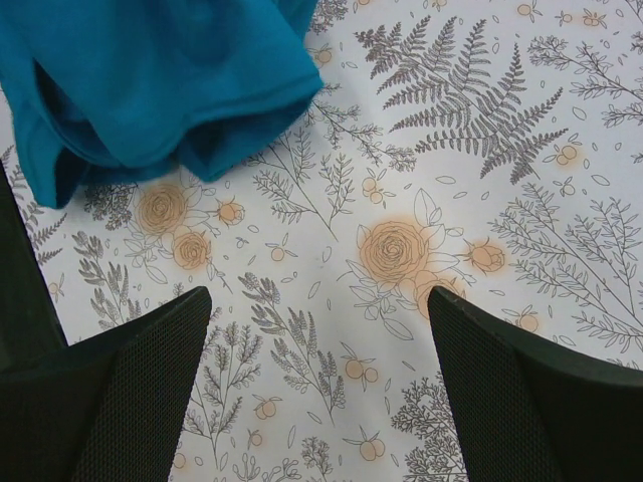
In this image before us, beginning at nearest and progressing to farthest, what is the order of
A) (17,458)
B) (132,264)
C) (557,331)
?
(17,458) → (557,331) → (132,264)

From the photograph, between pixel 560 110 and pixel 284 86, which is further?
pixel 560 110

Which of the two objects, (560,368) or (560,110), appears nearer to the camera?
(560,368)

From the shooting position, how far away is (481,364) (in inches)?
3.99

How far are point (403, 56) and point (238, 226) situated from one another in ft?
0.546

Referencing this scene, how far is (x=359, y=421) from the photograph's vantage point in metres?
0.237

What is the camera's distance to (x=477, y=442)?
104 mm

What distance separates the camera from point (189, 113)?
20.7 cm

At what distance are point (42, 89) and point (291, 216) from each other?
0.154 meters

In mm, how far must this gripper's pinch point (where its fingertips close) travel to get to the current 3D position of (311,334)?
110

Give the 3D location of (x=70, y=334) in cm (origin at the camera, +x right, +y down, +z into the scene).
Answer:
(-18.4, 6.6, 28.6)

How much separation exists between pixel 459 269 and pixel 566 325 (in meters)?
0.067

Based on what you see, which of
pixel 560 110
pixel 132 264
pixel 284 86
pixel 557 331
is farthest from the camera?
pixel 132 264

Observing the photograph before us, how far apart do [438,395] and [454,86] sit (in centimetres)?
19.9

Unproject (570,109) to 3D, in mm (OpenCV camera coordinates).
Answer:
(157, -86, 247)

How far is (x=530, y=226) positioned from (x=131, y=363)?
23.0 cm

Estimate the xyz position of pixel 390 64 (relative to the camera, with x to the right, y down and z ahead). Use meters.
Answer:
(0.048, -0.128, 0.277)

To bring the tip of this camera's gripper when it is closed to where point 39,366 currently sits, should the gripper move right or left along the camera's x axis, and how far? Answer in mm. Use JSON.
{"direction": "left", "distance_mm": 54}

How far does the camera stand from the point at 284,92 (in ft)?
0.665

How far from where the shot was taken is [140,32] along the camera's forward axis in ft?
0.638

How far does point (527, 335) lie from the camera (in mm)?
97

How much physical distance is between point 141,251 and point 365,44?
222 mm

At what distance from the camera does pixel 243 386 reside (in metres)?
0.255

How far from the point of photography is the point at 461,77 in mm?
265

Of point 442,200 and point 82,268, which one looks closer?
point 442,200

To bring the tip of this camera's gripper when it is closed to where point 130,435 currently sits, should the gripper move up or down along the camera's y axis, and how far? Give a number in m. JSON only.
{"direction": "down", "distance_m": 0.024}

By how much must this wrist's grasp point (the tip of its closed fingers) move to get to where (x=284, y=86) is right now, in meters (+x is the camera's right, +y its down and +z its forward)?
(-0.018, -0.100, 0.052)
